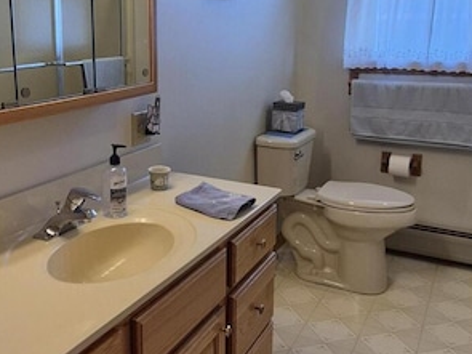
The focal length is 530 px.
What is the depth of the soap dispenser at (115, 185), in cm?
152.7
